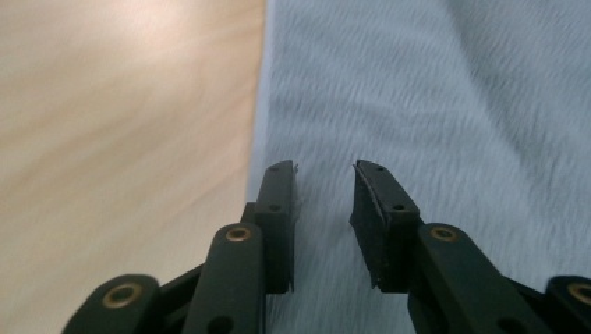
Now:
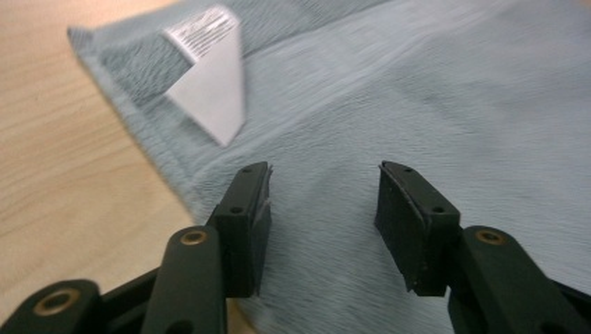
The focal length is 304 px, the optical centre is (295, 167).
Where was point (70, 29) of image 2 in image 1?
out of view
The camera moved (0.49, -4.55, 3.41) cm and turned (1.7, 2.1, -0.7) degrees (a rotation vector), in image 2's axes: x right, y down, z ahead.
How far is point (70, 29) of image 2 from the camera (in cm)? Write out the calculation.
In image 1: out of view, so can't triangulate
Estimated depth ≈ 14.6 cm
